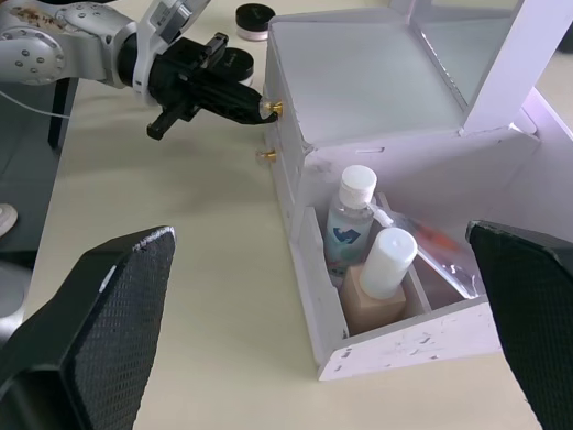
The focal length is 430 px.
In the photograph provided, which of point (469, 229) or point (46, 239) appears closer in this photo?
point (469, 229)

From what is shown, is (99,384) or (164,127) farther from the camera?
(164,127)

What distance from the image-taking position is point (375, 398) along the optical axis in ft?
1.013

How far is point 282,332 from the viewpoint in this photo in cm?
32.9

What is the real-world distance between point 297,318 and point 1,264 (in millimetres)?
333

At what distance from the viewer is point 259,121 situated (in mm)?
352

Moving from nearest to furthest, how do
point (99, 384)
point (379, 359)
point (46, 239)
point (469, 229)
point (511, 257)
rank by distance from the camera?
point (99, 384) → point (511, 257) → point (469, 229) → point (379, 359) → point (46, 239)

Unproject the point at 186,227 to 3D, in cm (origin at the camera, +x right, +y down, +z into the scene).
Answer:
(-8.7, 1.0, 37.3)

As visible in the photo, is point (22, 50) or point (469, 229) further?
point (22, 50)

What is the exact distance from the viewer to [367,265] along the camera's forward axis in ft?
0.867

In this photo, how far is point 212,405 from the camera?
29.1 centimetres

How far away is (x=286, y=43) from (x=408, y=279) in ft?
0.698

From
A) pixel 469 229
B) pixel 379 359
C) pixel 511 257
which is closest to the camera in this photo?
pixel 511 257

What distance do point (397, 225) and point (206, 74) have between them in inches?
7.85

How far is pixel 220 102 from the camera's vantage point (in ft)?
1.154

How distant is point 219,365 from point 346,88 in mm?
223

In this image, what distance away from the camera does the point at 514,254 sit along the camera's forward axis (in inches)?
3.37

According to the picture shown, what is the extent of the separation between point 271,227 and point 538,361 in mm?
313

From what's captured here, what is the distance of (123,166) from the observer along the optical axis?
403mm

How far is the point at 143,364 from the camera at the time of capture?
8.2 cm

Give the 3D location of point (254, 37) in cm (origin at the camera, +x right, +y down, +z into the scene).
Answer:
(-4.2, -22.9, 55.1)

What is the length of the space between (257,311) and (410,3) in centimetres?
29.6

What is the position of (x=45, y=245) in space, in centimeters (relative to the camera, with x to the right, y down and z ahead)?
(-19.6, 2.5, 34.5)
